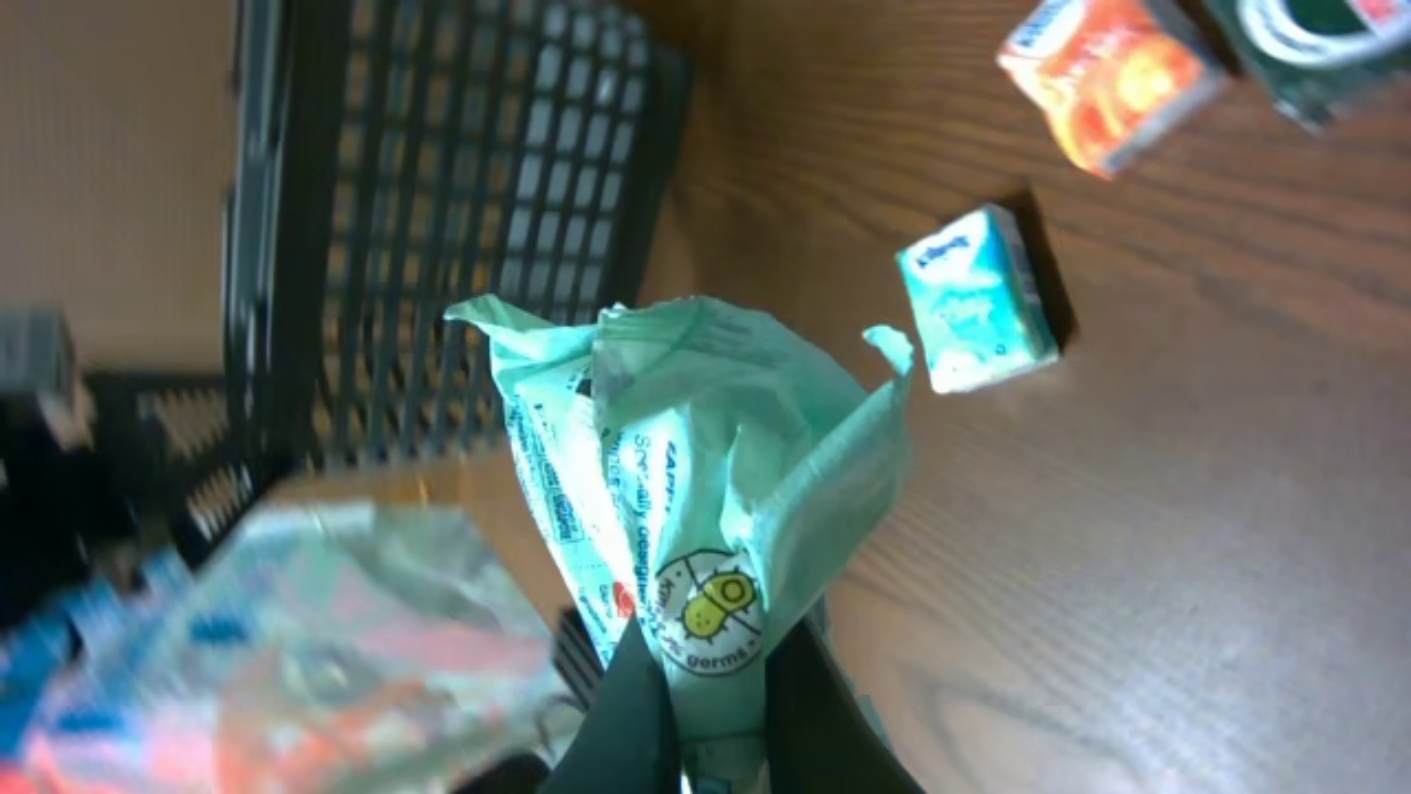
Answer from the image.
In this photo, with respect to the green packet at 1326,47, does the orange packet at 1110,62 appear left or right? left
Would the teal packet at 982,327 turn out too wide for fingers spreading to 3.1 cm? yes
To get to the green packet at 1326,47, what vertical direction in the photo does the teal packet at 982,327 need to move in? up
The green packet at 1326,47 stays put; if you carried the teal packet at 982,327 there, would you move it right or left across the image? right
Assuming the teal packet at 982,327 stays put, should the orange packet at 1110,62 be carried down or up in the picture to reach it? down
